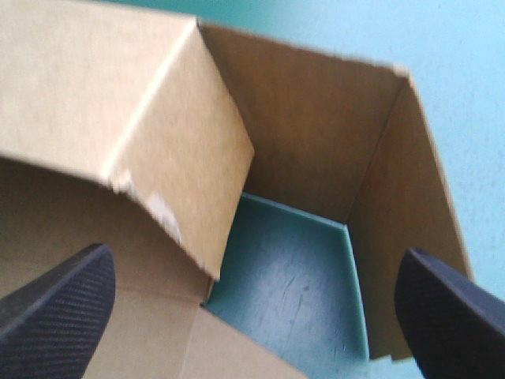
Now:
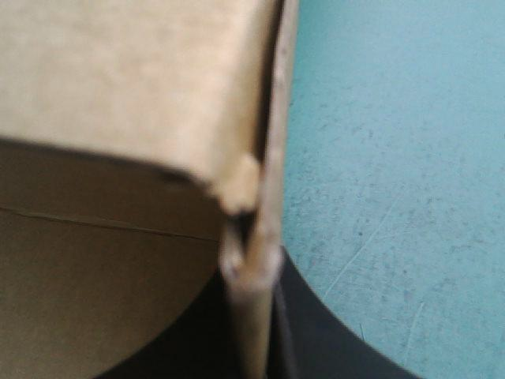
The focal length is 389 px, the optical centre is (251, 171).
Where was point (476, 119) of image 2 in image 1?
[370, 46]
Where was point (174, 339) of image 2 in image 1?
on the gripper
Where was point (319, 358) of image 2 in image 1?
on the gripper
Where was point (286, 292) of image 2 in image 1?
on the gripper
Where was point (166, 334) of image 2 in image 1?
on the gripper
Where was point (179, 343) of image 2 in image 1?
on the gripper
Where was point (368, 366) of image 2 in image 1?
on the gripper
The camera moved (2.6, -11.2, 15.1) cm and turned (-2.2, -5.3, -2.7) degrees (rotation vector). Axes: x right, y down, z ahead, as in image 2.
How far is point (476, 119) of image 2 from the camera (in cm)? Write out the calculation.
In image 1: (370, 46)
Lens distortion: small
Without the rotation = (370, 46) rotated by (2.2, 5.3, 2.7) degrees = (419, 32)
Shift in y = 32 - 119 = -87 px
Pixels from centre = 32 - 171 = -139 px
Depth = (focal length * move down - pixels from centre * move ahead) / shift = (389 * (-11.2) - (-139) * 15.1) / (-87) = (-4356.8 - (-2098.9)) / (-87) = -2257.9 / (-87) = 26.0 cm
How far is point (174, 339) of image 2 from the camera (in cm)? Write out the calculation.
In image 1: it moves with the camera, so can't triangulate
Estimated depth ~ 7.1 cm
